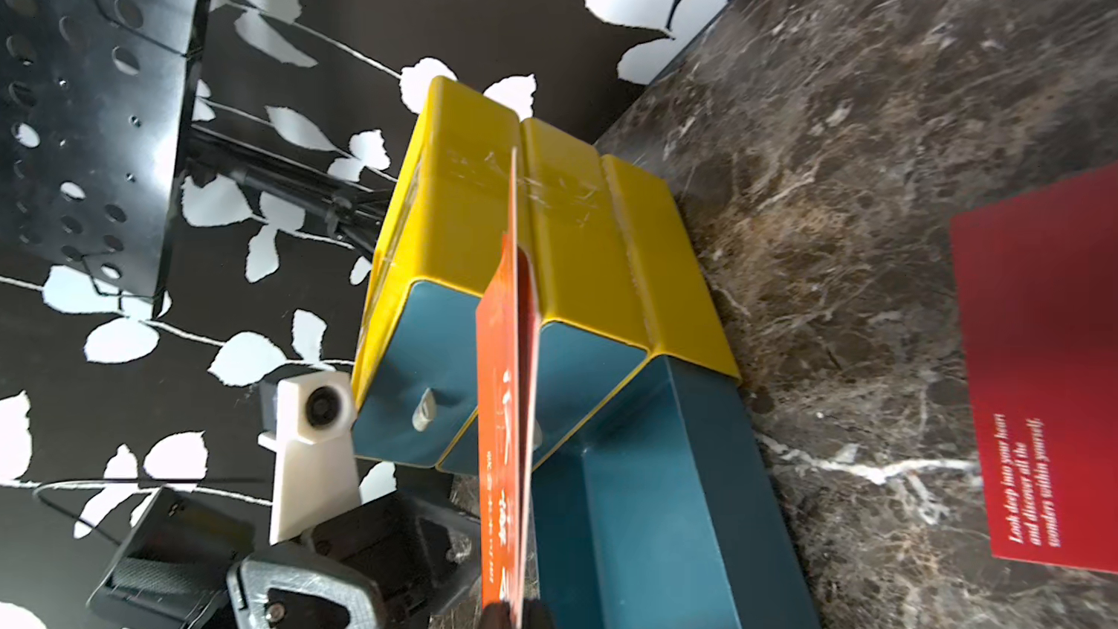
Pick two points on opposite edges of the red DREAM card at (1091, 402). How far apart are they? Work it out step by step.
Actual span ~ 14.0 cm
Opposite edges: (1091, 171), (1091, 568)
Span in pixels = 568 - 171 = 397 px
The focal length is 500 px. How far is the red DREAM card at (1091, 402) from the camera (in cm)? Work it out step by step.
Distance = focal length * actual span / span in pixels = 500 * 14.0 / 397 = 17.6 cm
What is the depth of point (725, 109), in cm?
41.1
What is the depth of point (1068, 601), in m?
0.177
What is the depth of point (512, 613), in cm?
8.4
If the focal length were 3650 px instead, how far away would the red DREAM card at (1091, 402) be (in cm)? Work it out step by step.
Distance = focal length * actual span / span in pixels = 3650 * 14.0 / 397 = 128.7 cm
